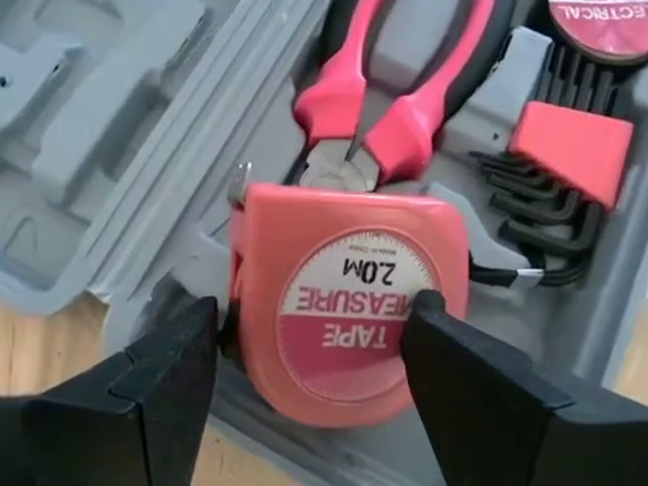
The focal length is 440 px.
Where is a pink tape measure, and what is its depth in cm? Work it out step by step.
Pixel: (339, 251)
Endpoints: (331, 426), (355, 194)
Size in pixels = sqrt((355 - 331)**2 + (426 - 194)**2) = 233 px
Physical size ~ 5.3 cm
Depth = focal length * physical size / size in pixels = 440 * 5.3 / 233 = 10.0 cm
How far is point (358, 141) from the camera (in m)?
0.127
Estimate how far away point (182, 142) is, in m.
0.129
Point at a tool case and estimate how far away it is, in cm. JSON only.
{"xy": [119, 203], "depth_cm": 12.5}
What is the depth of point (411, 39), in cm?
13.7
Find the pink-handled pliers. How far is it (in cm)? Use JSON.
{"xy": [393, 155], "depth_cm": 12.6}
